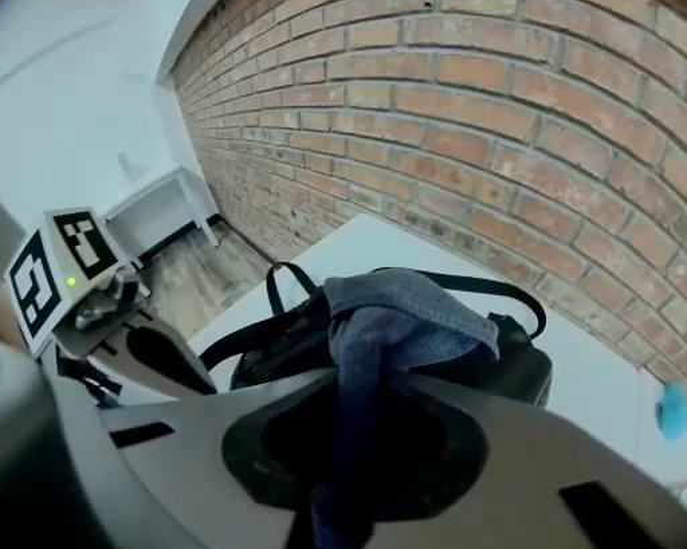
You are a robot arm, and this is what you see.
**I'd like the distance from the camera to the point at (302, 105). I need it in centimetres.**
~43.2 cm

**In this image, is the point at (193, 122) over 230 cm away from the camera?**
no

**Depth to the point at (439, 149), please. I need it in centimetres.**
~30.0 cm

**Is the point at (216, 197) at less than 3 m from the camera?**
yes

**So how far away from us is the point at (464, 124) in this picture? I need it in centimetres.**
~24.4 cm

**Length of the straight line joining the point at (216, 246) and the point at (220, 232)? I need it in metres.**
~0.207 m

